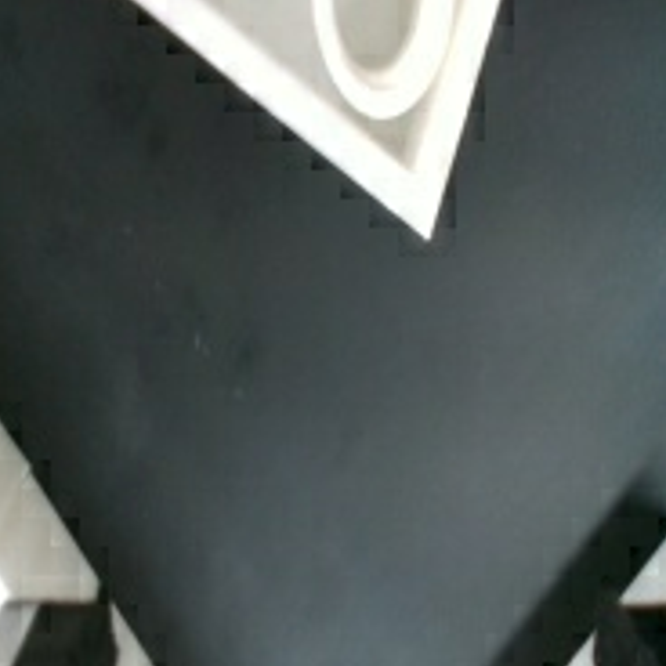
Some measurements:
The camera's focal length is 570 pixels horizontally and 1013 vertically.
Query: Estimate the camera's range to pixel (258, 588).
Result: 0.184 metres
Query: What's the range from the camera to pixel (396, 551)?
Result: 0.186 metres
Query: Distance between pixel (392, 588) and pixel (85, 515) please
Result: 0.099 metres
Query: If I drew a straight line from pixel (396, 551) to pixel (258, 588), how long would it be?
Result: 0.045 metres
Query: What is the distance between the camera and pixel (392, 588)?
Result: 0.188 metres
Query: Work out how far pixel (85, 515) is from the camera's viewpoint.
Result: 0.177 metres
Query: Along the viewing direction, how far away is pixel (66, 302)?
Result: 0.167 metres
